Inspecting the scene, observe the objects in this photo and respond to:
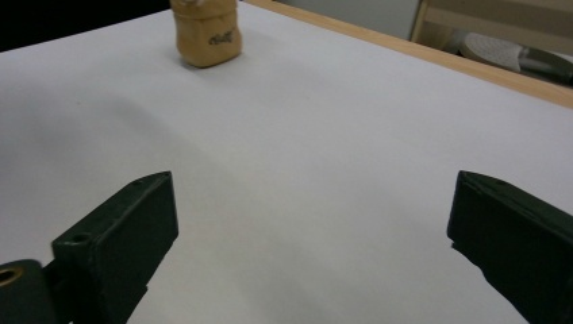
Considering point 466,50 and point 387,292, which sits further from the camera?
point 466,50

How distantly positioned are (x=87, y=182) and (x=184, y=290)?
0.427ft

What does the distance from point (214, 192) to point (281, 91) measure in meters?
0.155

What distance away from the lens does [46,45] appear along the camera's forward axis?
1.396ft

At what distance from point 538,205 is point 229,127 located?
0.807 feet

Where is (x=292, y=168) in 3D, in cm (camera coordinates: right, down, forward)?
(0.5, 0.5, 24.3)

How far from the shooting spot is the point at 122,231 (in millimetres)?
67

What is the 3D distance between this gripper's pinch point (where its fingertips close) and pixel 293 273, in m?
0.092

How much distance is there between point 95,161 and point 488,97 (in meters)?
0.397

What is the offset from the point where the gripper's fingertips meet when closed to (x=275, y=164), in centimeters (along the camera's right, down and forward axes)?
(-1.8, -0.5, 13.4)

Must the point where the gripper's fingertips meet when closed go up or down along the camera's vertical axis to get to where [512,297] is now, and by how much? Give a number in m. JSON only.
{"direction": "down", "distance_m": 0.027}

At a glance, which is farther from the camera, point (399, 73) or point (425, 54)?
point (425, 54)

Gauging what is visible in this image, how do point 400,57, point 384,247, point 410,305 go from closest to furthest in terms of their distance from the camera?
point 410,305 → point 384,247 → point 400,57

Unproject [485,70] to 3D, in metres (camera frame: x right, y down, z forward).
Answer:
(0.279, -0.127, 0.406)

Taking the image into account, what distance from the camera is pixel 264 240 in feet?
0.640

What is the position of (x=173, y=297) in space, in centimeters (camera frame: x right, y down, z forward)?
(-6.5, 7.9, 16.9)

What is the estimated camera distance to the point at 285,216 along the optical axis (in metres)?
0.209

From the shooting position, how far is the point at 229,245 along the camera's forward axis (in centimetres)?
19.3

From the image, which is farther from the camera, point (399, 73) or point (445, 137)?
point (399, 73)

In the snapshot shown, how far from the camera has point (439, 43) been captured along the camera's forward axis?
1622 millimetres

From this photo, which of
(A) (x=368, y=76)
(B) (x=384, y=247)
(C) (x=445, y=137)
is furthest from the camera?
(A) (x=368, y=76)

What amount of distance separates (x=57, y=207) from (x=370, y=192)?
0.769 feet

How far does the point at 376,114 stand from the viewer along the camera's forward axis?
29.8 cm

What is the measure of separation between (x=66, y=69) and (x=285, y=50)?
0.929 ft

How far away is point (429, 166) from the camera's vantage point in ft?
0.802

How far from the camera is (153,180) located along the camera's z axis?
0.281ft

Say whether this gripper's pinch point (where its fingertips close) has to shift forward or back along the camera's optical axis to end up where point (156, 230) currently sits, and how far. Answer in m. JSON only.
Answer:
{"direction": "back", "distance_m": 0.031}
